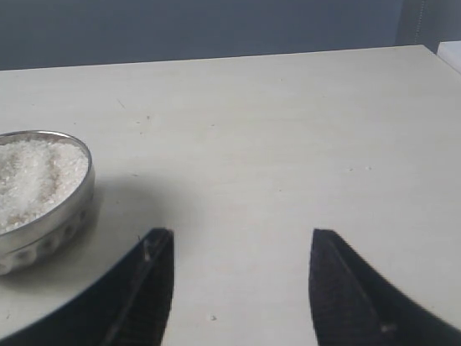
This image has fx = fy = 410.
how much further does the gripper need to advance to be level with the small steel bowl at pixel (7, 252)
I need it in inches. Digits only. 5.5
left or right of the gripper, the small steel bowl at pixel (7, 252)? left
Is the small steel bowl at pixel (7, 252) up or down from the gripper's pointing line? down
